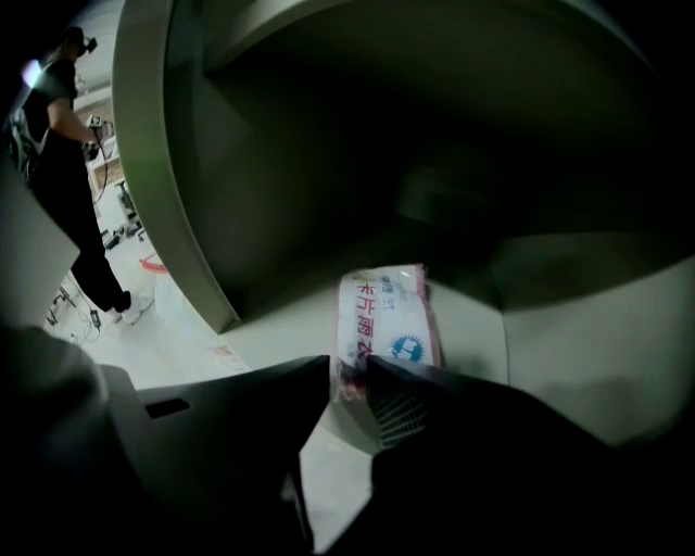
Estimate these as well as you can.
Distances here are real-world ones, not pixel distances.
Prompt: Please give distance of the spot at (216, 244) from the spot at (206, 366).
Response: Approx. 4.1 inches

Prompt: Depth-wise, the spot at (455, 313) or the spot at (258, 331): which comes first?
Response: The spot at (258, 331)

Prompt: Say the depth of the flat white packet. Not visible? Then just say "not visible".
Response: Approx. 5.1 inches

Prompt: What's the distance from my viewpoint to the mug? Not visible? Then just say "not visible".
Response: not visible

